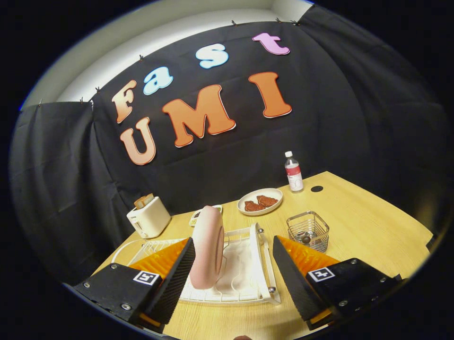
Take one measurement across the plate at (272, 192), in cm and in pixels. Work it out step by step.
Physical span: about 19.8 cm
Opposite edges: (237, 208), (282, 195)
Apparent span = sqrt((282 - 237)^2 + (208 - 195)^2) = 47 px
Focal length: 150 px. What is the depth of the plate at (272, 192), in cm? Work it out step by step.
Distance from the camera = focal length * physical span / apparent span = 150 * 19.8 / 47 = 63.2 cm
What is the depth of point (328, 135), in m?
0.678
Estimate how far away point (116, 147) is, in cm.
84.9
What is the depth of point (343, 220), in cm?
32.6
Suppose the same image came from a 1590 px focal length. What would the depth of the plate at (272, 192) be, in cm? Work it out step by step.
Distance from the camera = focal length * physical span / apparent span = 1590 * 19.8 / 47 = 669.8 cm
